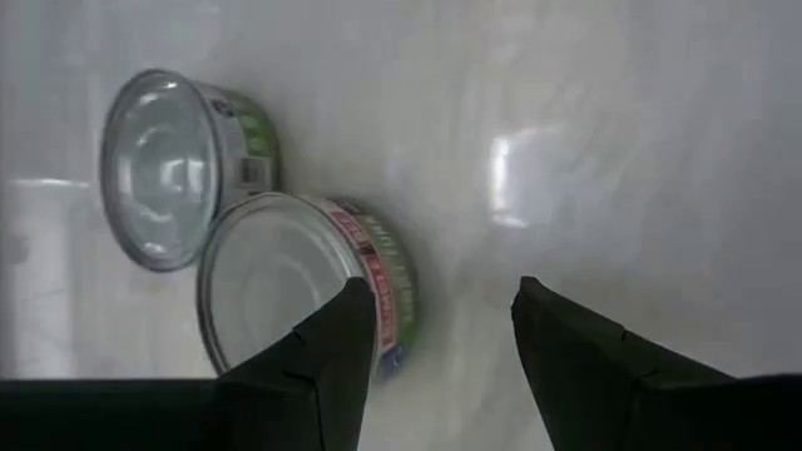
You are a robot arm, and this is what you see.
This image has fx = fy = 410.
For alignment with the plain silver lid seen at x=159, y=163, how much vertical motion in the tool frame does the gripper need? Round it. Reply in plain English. Offset is 2 centimetres up.
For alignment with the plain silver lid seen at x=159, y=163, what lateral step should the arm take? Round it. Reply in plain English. Maybe 12 centimetres left.
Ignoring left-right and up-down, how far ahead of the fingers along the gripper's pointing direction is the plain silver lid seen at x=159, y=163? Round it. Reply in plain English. 8 centimetres in the pointing direction.
